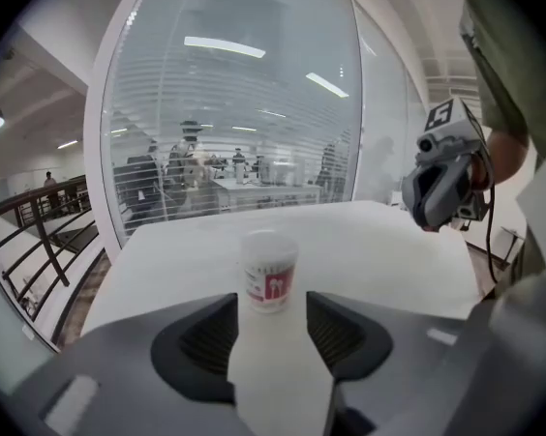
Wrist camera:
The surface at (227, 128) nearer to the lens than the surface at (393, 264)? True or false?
false
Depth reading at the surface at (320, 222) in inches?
16.8 in
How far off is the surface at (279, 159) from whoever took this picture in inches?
20.3 in
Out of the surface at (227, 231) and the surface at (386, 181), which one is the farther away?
the surface at (386, 181)
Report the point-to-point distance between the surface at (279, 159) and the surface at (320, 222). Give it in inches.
10.8 in
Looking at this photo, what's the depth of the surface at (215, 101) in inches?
13.9 in
